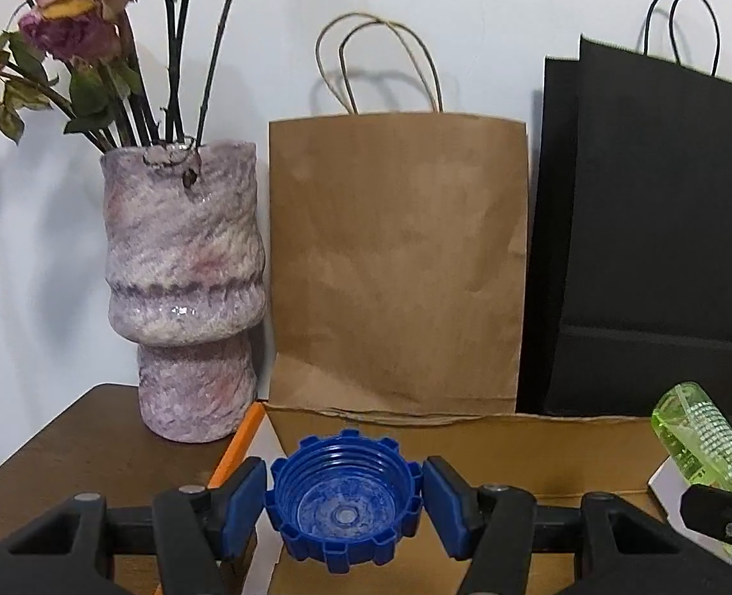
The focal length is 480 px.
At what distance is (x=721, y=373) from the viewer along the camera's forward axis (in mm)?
303

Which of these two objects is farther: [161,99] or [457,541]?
[161,99]

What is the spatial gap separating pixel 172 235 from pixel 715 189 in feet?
1.290

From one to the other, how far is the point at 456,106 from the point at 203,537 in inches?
15.54

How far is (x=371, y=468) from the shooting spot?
156 millimetres

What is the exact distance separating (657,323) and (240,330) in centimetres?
31.4

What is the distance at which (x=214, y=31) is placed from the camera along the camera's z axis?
391 millimetres

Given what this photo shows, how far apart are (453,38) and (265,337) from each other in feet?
1.053

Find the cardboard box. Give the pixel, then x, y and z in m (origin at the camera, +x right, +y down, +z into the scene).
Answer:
(477, 454), at (0.078, 0.107, 0.313)

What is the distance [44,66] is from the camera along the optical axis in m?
0.330

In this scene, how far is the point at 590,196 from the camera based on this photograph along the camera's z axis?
29.1cm

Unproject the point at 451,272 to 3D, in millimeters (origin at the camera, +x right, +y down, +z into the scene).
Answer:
(64, -19, 357)

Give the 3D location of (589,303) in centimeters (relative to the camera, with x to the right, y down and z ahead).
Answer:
(15.5, 0.1, 30.7)

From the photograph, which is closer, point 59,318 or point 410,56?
point 410,56

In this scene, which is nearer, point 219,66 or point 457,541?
point 457,541

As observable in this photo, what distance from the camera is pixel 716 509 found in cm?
13.0

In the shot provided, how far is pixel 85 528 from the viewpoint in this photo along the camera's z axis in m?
0.071

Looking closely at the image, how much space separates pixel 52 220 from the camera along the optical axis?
46.3 cm
